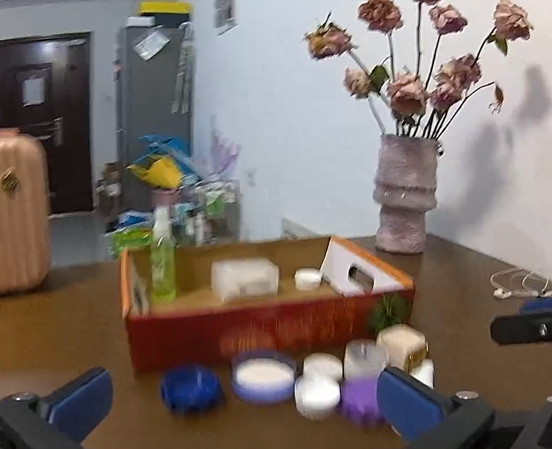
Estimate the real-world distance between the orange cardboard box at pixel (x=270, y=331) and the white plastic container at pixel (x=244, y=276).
16.7 centimetres.

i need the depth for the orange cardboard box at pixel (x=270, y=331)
41.4 centimetres.

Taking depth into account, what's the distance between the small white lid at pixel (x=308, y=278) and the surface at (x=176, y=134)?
272.0 centimetres.

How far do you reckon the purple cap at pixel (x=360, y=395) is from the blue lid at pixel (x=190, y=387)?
15.1 centimetres.

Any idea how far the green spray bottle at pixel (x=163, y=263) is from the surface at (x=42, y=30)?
462.3 centimetres.

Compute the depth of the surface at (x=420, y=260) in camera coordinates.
79.9 centimetres.

